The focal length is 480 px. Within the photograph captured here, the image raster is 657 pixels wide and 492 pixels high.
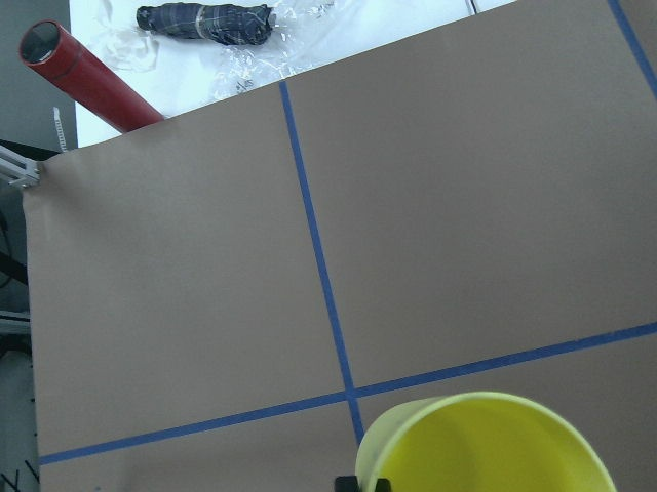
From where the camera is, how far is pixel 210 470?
0.522 meters

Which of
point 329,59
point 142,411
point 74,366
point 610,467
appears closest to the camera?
point 610,467

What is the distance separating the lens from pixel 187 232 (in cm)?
60.1

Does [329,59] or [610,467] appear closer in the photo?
[610,467]

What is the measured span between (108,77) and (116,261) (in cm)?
25.2

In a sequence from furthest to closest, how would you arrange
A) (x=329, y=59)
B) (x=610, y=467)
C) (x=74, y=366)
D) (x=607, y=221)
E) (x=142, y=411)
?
(x=329, y=59) > (x=74, y=366) > (x=142, y=411) > (x=607, y=221) > (x=610, y=467)

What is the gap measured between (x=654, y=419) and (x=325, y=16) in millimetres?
671

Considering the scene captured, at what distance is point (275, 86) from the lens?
620 millimetres

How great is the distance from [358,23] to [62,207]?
0.505 metres

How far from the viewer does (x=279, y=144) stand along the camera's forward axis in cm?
59.9

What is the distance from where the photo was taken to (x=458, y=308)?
50.1 centimetres

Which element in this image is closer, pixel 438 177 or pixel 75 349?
pixel 438 177

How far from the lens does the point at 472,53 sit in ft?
1.855

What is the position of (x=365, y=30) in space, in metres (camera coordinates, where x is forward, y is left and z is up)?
(0.716, -0.055, 0.329)

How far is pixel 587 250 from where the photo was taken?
1.587 feet

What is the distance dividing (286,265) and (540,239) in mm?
278

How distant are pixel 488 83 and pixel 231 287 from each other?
383 millimetres

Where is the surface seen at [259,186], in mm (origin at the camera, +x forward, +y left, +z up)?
(592, 86, 78)

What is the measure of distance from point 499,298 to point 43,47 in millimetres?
603

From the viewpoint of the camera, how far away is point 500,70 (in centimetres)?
55.2

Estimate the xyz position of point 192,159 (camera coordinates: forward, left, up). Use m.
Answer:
(0.624, 0.178, 0.117)

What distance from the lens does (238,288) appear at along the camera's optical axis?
566 mm

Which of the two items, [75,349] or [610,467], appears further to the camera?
[75,349]
